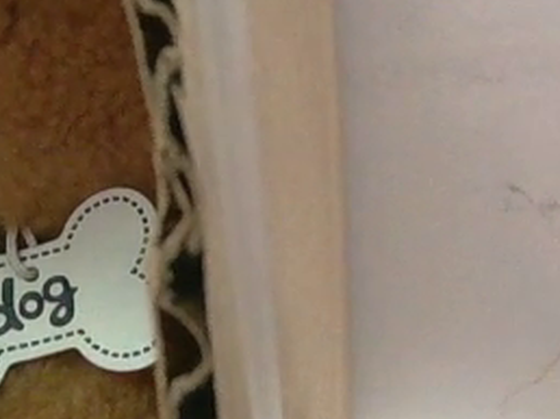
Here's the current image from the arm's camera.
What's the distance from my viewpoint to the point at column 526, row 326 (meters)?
~0.263 meters

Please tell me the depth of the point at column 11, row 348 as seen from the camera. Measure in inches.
~6.6 inches

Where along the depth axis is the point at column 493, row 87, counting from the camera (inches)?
~10.3 inches

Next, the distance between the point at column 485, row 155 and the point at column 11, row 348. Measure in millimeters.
~156 millimeters

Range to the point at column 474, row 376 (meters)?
~0.267 meters

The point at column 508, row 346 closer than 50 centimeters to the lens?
yes

